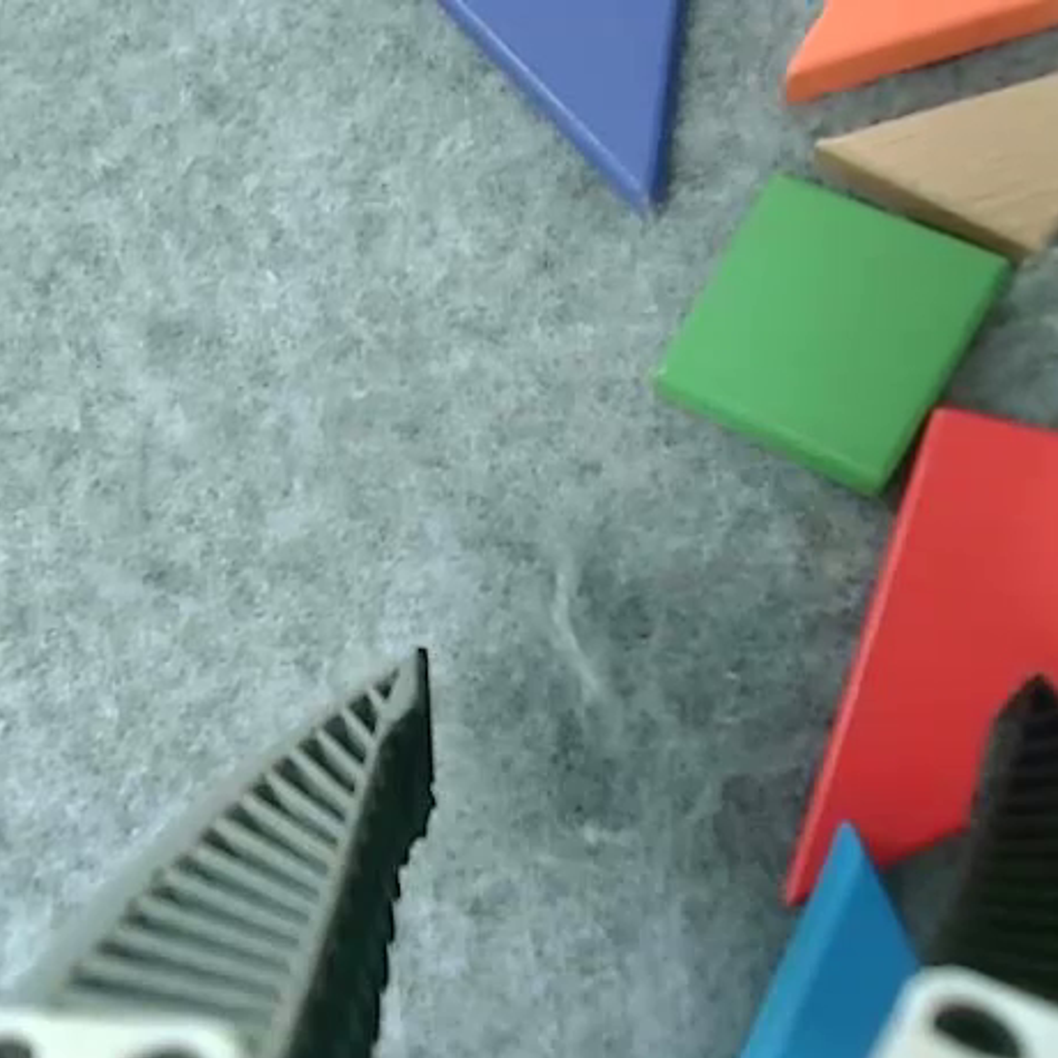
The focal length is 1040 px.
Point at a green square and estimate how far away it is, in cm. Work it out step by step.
Pixel: (833, 323)
Edge pixels: (773, 444), (887, 215)
Apparent size = √((887 - 773)² + (444 - 215)²) = 256 px
Physical size ≈ 3.5 cm
Depth = focal length · physical size / apparent size = 1040 · 3.5 / 256 = 14.2 cm
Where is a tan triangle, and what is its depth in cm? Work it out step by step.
Pixel: (997, 166)
Edge pixels: (997, 92), (1042, 247)
Apparent size = √((1042 - 997)² + (247 - 92)²) = 161 px
Physical size ≈ 2.3 cm
Depth = focal length · physical size / apparent size = 1040 · 2.3 / 161 = 14.9 cm
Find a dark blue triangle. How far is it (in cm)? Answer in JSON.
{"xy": [592, 58], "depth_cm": 15.7}
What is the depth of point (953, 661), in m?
0.130
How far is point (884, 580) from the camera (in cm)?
13.4
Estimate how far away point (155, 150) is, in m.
0.187
